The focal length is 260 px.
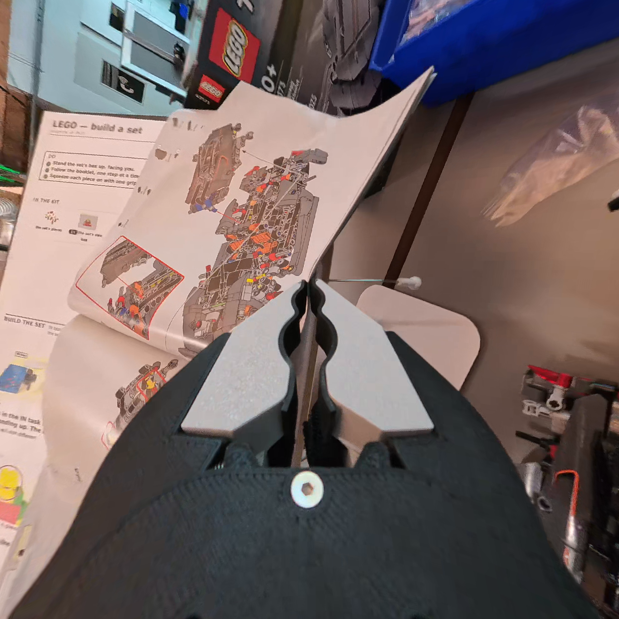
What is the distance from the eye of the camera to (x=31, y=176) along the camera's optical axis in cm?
25.2

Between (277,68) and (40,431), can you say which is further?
(277,68)

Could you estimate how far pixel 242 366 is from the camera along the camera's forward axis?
8.1 cm

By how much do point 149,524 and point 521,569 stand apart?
0.198 ft

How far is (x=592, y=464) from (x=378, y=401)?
0.164 meters

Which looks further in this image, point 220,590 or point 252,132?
point 252,132

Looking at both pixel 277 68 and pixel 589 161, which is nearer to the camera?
pixel 589 161

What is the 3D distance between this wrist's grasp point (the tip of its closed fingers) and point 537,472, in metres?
0.196

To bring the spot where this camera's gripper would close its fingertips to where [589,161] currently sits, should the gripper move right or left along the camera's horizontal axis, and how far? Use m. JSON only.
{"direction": "right", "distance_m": 0.225}

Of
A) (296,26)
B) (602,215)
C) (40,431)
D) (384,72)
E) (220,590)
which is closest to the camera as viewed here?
(220,590)

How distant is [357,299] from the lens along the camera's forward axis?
0.386m

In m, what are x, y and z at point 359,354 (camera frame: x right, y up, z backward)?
(0.016, -0.015, -0.085)

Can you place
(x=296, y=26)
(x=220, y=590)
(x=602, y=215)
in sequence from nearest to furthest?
(x=220, y=590), (x=602, y=215), (x=296, y=26)

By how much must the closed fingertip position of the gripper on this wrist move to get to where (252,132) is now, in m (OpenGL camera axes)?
(-0.049, 0.136, -0.071)

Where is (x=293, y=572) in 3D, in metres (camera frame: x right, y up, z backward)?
(-0.002, -0.040, -0.040)

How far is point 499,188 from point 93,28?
796.7 cm

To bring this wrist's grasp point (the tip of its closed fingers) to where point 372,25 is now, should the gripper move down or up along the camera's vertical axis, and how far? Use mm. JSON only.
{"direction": "up", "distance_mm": 298}

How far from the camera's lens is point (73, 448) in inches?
7.37

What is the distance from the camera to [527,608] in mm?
37

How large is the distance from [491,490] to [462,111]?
389 millimetres

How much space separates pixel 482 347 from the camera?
25.0 cm

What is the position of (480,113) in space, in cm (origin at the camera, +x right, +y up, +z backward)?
(18.6, 21.3, -28.2)

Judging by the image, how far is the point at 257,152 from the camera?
0.703 ft

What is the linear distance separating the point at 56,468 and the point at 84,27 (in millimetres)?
7957

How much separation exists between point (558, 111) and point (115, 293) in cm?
39.9

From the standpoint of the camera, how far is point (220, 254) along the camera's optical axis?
0.607ft

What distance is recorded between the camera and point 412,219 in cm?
33.3
